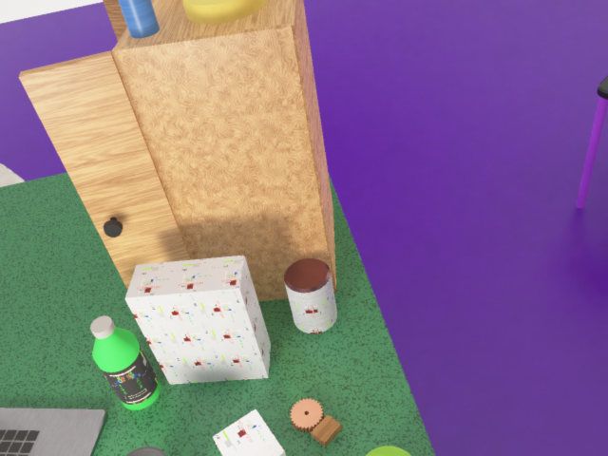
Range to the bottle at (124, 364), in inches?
Roughly 32.1 inches

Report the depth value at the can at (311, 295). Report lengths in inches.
Roughly 34.5 inches

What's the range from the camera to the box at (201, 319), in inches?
Roughly 31.5 inches

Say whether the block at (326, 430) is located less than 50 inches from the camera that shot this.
Yes

